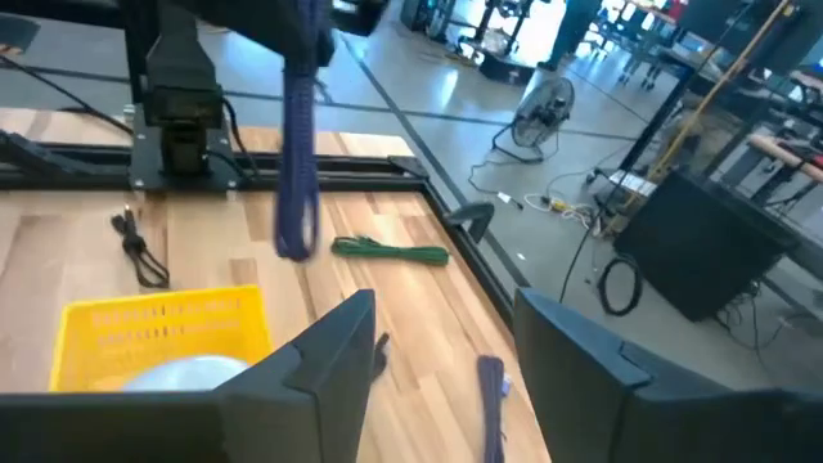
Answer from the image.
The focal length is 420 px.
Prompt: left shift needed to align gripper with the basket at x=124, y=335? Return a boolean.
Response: True

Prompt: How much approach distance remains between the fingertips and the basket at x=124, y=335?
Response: It's 8.4 inches.

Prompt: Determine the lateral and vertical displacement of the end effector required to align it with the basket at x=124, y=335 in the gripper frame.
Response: Move 10.3 inches to the left and 6.2 inches down.

